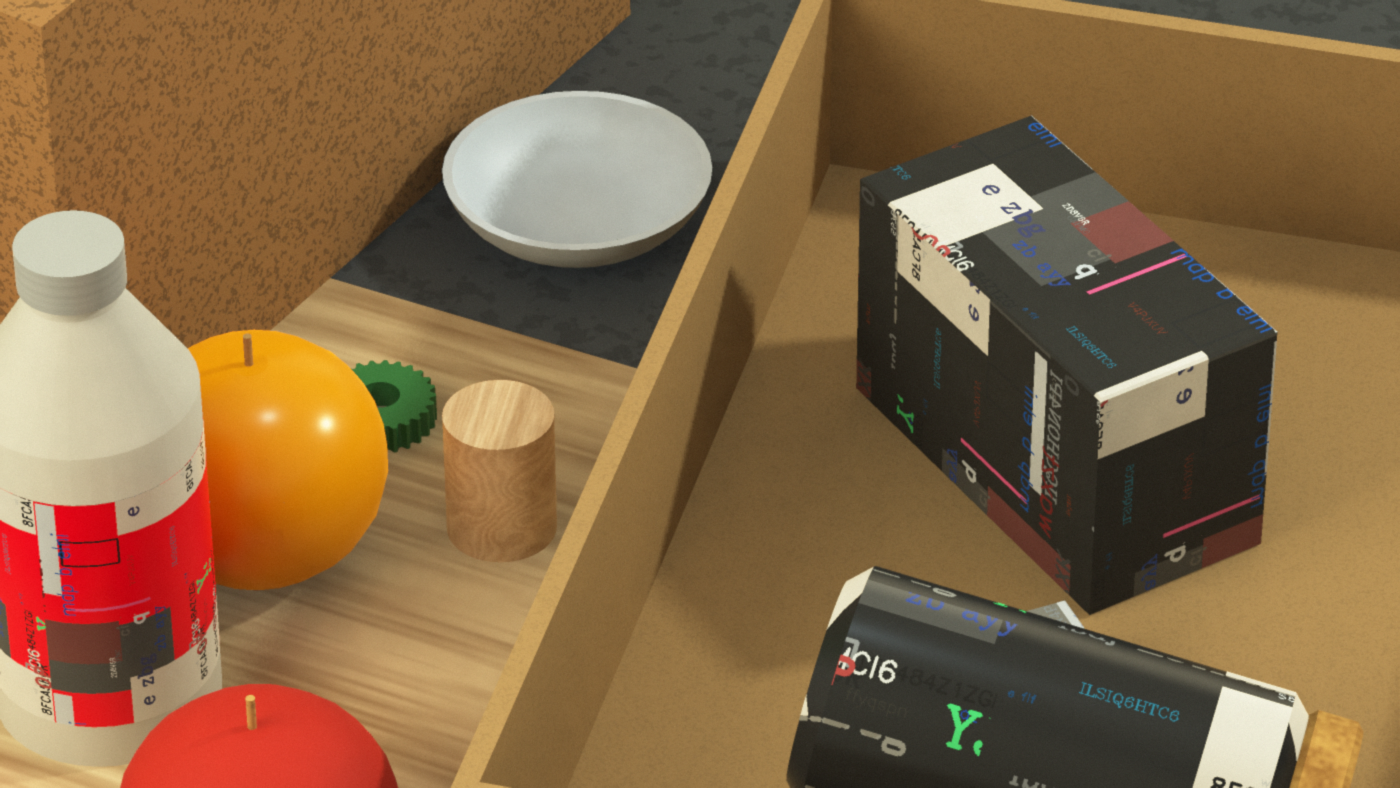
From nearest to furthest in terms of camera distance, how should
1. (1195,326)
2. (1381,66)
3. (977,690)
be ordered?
(977,690), (1195,326), (1381,66)

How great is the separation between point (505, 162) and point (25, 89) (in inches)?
9.57

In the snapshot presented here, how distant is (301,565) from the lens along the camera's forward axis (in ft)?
5.301

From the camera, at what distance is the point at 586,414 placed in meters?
1.708

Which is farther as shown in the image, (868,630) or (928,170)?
(928,170)

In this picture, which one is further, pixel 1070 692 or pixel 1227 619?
pixel 1227 619

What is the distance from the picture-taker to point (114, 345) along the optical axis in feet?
4.966

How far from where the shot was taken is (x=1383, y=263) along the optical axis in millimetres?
1761

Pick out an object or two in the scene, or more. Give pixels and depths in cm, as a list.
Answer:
- bottle (98, 505): 152.4 cm
- cylinder (500, 470): 163.1 cm

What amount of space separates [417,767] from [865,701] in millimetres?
172

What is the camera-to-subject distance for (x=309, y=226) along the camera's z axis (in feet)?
5.708

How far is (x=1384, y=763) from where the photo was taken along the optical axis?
157.8cm

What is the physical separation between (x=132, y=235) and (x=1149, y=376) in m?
0.305

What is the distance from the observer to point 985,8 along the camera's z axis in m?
1.751

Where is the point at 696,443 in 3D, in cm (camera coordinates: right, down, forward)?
(-0.1, 1.5, 166.9)

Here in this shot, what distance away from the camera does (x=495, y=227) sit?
5.734ft

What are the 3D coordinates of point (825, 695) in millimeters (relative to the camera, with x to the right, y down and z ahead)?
(33, 79, 1466)

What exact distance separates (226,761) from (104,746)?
0.107 meters
